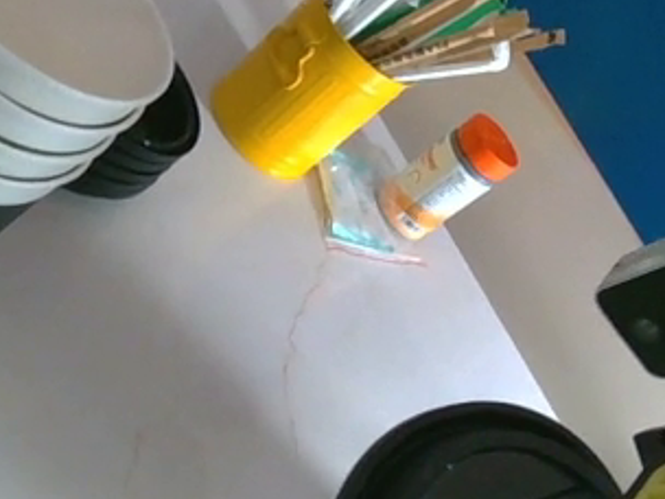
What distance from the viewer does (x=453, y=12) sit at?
0.53 m

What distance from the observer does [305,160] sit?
615mm

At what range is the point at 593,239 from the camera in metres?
0.76

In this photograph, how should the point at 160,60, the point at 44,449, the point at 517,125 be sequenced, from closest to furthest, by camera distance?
1. the point at 160,60
2. the point at 44,449
3. the point at 517,125

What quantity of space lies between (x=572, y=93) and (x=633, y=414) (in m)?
0.29

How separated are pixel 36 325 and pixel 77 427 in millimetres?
53

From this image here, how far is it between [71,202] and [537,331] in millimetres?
475

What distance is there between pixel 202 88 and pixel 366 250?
16.7 centimetres

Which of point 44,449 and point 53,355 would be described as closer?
point 44,449

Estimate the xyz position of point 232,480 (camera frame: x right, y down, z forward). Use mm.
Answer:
(-51, 120, 444)

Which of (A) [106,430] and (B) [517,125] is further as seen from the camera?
(B) [517,125]

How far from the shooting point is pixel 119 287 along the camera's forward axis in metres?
0.46

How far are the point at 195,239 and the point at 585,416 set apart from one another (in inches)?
17.15

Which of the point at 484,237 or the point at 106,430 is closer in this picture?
the point at 106,430

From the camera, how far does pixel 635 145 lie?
728 mm

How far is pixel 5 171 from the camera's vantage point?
295 mm

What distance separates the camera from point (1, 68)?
264mm

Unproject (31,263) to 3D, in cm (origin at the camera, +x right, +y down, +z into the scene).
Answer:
(-14.7, 0.7, 42.8)

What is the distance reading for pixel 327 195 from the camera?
646mm

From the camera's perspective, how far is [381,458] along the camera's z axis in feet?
0.72

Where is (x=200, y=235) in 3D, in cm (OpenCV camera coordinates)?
(-8.0, -0.8, 52.8)

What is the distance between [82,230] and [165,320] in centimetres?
6.5

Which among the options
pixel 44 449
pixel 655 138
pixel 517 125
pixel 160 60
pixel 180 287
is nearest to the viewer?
pixel 160 60
